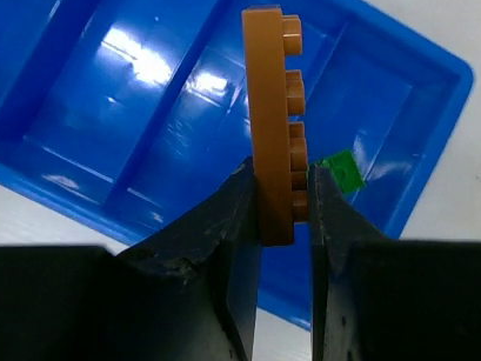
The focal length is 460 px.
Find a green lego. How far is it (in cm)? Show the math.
Pixel: (342, 164)
Endpoints: (333, 156), (350, 192)
Size in the image = sqrt((350 - 333)^2 + (192 - 156)^2) = 40 px
Actual size: about 3.0 cm
Distance = focal length * actual size / size in the image = 460 * 3.0 / 40 = 34.5 cm
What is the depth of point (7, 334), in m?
0.03
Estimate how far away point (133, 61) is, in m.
0.34
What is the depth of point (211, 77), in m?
0.35
